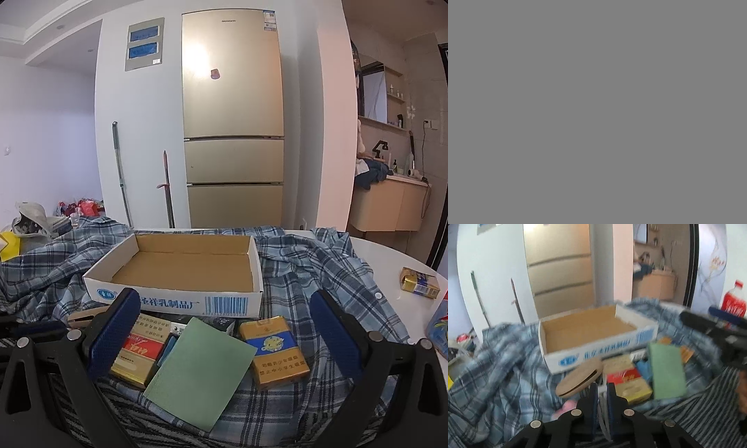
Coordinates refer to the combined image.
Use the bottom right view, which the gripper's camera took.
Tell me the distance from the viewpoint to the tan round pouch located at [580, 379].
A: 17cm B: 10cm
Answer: A: 17cm
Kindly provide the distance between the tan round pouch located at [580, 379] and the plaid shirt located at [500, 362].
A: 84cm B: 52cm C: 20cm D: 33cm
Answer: C: 20cm
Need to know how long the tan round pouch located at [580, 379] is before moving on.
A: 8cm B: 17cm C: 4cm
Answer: A: 8cm
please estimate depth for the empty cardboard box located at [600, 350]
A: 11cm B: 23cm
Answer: B: 23cm
